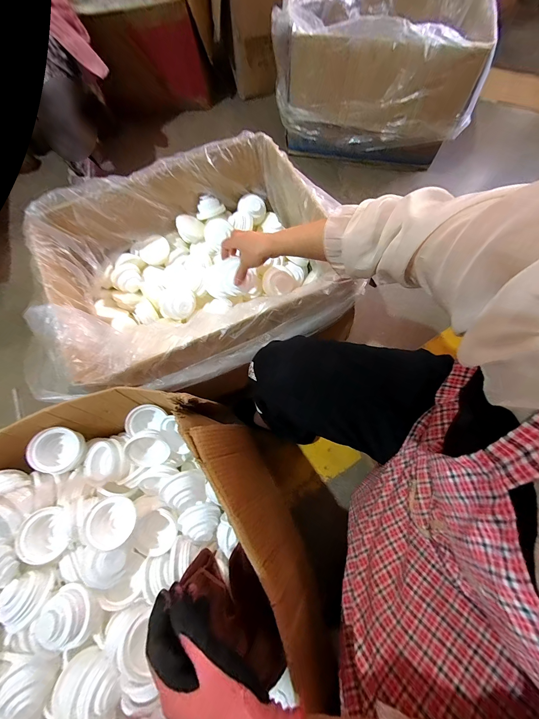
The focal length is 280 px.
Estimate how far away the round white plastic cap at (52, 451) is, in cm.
51.1
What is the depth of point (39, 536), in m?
0.429
